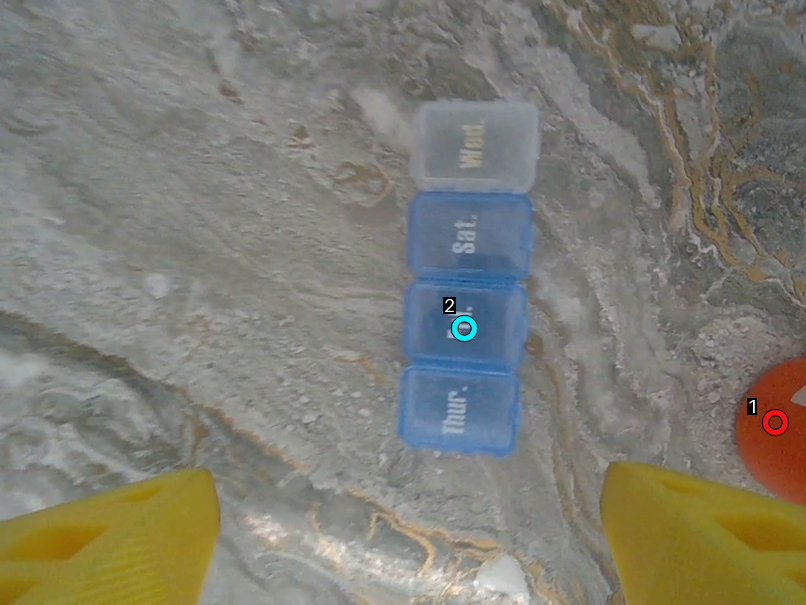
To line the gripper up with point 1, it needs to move 4.5 inches right.
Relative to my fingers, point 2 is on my right.
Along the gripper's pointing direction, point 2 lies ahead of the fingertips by 2.8 inches.
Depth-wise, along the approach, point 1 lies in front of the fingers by 2.0 inches.
